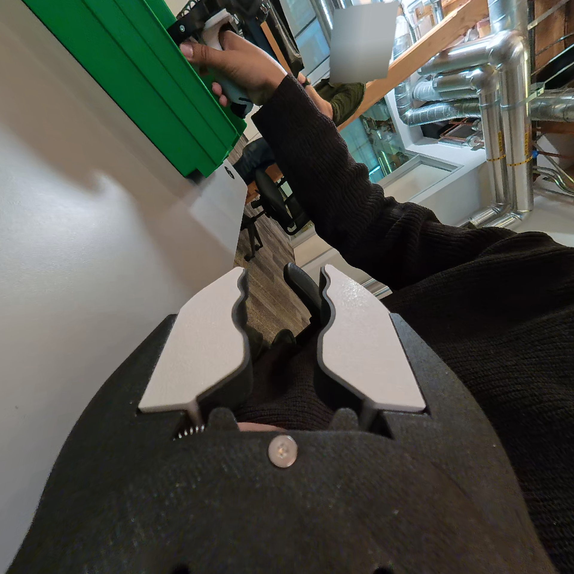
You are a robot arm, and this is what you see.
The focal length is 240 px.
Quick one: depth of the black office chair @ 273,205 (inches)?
79.5
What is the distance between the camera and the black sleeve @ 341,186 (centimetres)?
38.5
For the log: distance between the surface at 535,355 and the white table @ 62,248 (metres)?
0.376
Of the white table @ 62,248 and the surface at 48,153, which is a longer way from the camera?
surface at 48,153
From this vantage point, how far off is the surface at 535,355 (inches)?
8.4
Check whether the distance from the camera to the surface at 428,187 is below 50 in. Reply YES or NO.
NO
